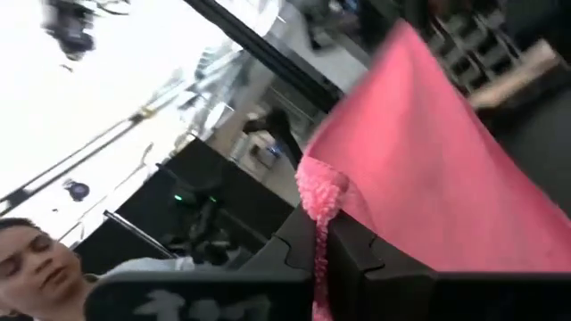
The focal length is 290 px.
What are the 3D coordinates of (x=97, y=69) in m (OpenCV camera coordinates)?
(-2.008, -0.996, 3.041)

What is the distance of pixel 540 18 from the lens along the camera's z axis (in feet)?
1.51

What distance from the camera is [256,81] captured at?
3.99 meters

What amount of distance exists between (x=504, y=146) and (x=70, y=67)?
3.65 metres

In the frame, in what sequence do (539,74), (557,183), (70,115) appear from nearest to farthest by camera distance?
(557,183), (539,74), (70,115)

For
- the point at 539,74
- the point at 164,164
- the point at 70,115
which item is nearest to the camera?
the point at 539,74

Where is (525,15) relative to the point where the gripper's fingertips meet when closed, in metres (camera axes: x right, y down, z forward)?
(0.381, -0.260, 0.361)

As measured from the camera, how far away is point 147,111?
3397 mm

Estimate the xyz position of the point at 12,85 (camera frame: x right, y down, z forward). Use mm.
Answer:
(-2490, -706, 2606)

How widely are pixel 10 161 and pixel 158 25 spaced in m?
1.99

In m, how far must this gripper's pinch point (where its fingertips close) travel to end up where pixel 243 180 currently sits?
2.75

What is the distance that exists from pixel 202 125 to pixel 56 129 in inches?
57.43

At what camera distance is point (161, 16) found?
3.19m

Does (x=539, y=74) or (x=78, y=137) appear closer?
(x=539, y=74)

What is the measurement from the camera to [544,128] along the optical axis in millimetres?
470

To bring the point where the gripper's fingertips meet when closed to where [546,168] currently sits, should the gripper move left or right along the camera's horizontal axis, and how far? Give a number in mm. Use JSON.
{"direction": "right", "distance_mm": 372}

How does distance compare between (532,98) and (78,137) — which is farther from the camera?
(78,137)

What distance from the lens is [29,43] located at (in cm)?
261.9

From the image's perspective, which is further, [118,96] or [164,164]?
[118,96]

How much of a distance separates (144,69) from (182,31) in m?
0.62

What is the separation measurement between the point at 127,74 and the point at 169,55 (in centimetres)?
52.1

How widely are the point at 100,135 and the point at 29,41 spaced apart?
1.01 m

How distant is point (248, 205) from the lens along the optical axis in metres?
2.72

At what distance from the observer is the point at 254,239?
8.426ft

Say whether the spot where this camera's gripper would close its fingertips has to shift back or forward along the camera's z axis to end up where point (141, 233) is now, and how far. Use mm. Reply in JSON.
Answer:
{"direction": "forward", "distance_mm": 2042}

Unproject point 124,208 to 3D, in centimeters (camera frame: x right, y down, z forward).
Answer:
(-124.5, 35.0, 220.5)

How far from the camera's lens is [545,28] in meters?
0.48
